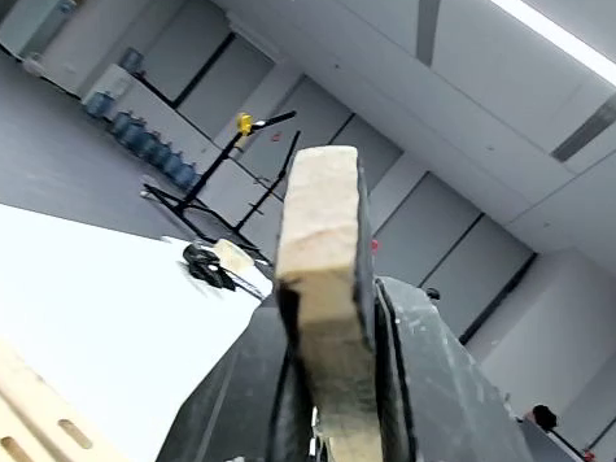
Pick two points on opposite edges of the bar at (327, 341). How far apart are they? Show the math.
True span: about 7.0 cm
Edge pixels: (318, 147), (333, 456)
Apparent span = sqrt((333 - 318)^2 + (456 - 147)^2) = 309 px
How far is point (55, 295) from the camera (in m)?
0.45
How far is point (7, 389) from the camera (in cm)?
29.9
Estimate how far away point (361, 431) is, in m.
0.08
